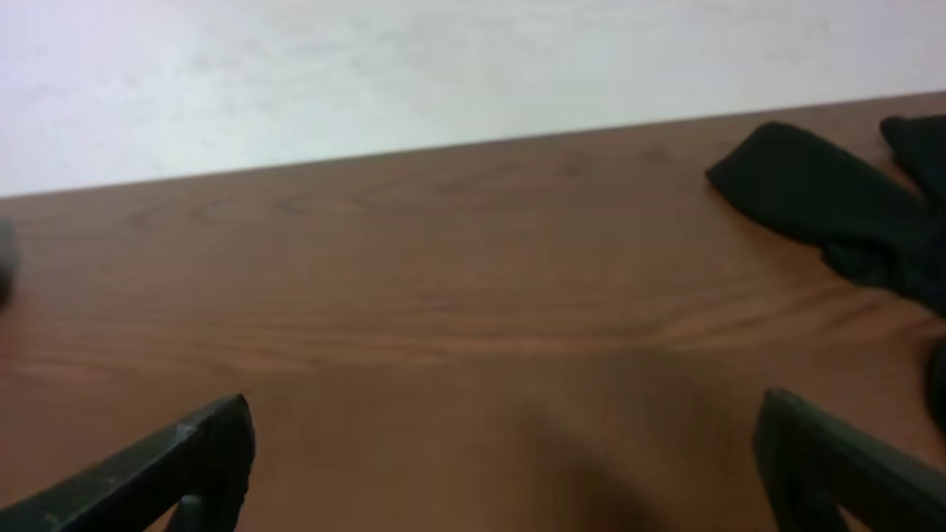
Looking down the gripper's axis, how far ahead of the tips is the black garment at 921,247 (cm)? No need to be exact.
That'd be 23 centimetres.
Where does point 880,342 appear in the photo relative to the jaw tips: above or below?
Point 880,342 appears above the jaw tips in the photo.
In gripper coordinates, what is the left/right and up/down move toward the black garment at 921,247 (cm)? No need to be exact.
Shift 27 centimetres to the right and 7 centimetres down.
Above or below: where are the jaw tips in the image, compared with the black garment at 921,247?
In the image, the jaw tips are below the black garment at 921,247.
